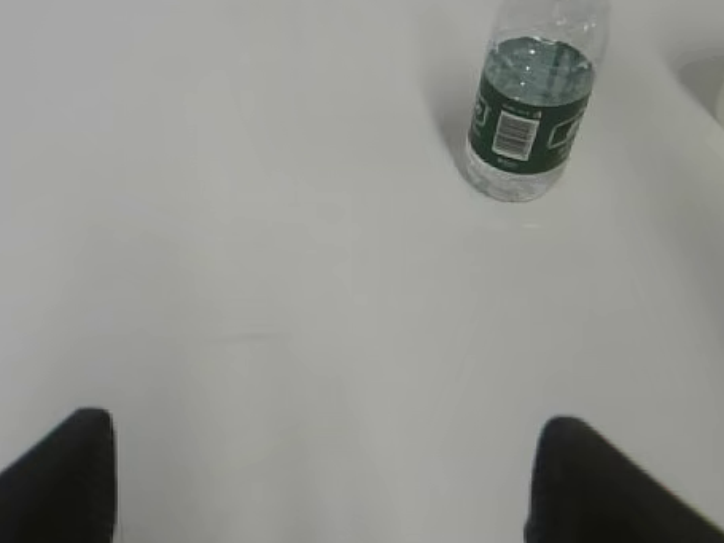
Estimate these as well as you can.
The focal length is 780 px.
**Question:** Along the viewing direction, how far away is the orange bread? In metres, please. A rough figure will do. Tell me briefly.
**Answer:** I can't answer that: there isn't an orange bread in the photo.

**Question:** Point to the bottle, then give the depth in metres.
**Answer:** (x=535, y=69), 0.40 metres

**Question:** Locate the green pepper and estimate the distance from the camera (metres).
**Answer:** I can't see the green pepper here.

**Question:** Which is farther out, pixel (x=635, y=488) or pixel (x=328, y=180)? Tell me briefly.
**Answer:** The farther one is pixel (x=328, y=180).

